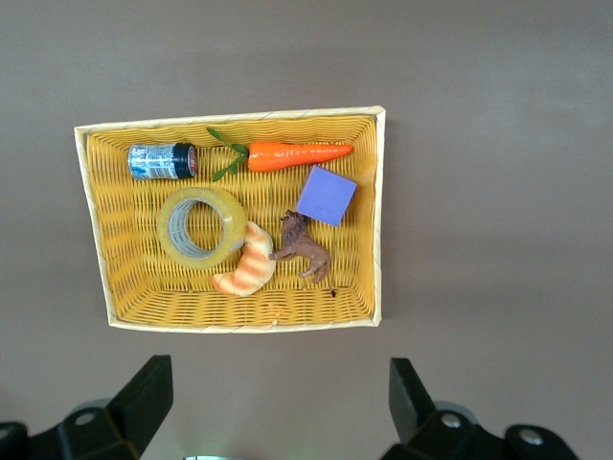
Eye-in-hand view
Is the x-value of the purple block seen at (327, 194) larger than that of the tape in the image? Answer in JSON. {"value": "yes"}
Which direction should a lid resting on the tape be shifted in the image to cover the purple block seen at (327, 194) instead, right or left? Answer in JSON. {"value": "right"}
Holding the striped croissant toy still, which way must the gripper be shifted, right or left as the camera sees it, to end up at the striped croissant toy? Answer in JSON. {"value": "left"}
